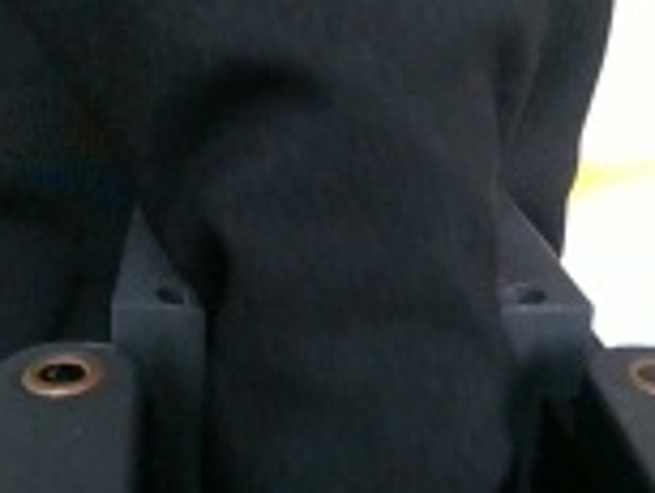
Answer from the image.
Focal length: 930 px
<question>Quick one: point (211, 92) or point (87, 237), which is farther out from the camera?</question>
<answer>Point (87, 237).</answer>
<question>How far off is the black cloth at (267, 45) from whoever took this picture? Roughly is fine.</question>
<answer>8 cm.</answer>
<question>In this picture, how far from the camera is point (451, 2)? Roughly is fine.</question>
<answer>9 cm.</answer>
<question>Who is nearer to the camera, point (580, 439) or point (605, 139)?</question>
<answer>Point (580, 439).</answer>
<question>depth of point (464, 469)
Roughly is fine.</question>
<answer>8 cm.</answer>
